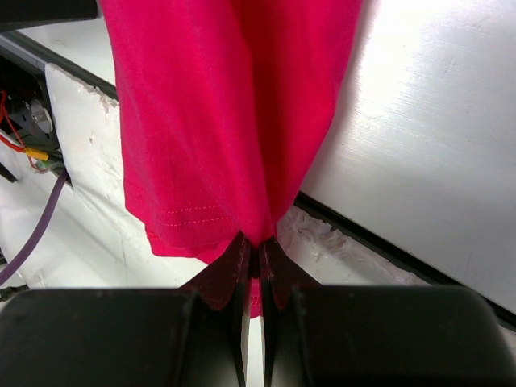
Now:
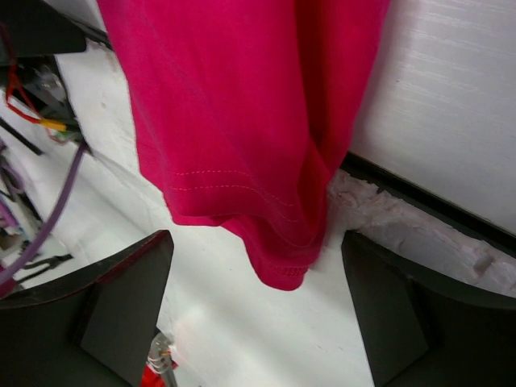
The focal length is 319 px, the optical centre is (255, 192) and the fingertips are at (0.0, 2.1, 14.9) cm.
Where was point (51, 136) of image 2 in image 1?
[32, 165]
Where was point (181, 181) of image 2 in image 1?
[171, 218]
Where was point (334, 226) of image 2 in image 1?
[296, 258]
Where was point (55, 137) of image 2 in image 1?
[36, 165]
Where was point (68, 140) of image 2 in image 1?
[48, 169]
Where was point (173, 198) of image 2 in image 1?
[164, 233]
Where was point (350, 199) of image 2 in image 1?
[308, 235]
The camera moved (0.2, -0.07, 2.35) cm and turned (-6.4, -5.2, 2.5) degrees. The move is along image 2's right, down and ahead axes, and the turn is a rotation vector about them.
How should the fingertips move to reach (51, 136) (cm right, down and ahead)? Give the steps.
Same point in image 1: (32, 165)
Lens distortion: small
Corrected for the turn = (32, 165) rotated by (6.4, 5.2, -2.5) degrees = (68, 140)
Parallax in x = 68 − 51 = 17 px
Pixels from centre = 68 − 255 = -187 px
Depth = (focal length × move right − pixels from centre × move ahead) ÷ parallax = (319 × 0.2 − (-187) × 2.35) ÷ 17 = (63.8 − (-439.45)) ÷ 17 = 503.25 ÷ 17 = 29.6 cm
Right of the camera ≈ -19.2 cm
Down from the camera ≈ -5.2 cm
Offset = (right, down, depth) − fingertips = (-19.2, -5.2, 29.6) − (0.0, 2.1, 14.9) = (-19.2, -7.3, 14.7) cm
Between the fingers? no
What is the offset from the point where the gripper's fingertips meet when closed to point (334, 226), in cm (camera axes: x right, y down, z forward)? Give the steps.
Same point in image 1: (296, 258)
Lens distortion: small
Corrected for the turn = (296, 258) rotated by (6.4, 5.2, -2.5) degrees = (327, 220)
Parallax in x = 327 − 334 = -7 px, too small to triangulate
Depth ≈ 14.7 cm
Right of the camera = (x − centre x) × depth ÷ focal length = (334 − 255) × 14.7 ÷ 319 = 3.6 cm
Down from the camera = (y − centre y) × depth ÷ focal length = (226 − 192) × 14.7 ÷ 319 = 1.6 cm
Offset = (right, down, depth) − fingertips = (3.6, 1.6, 14.7) − (0.0, 2.1, 14.9) = (3.6, -0.5, -0.2) cm
Between the fingers? maybe
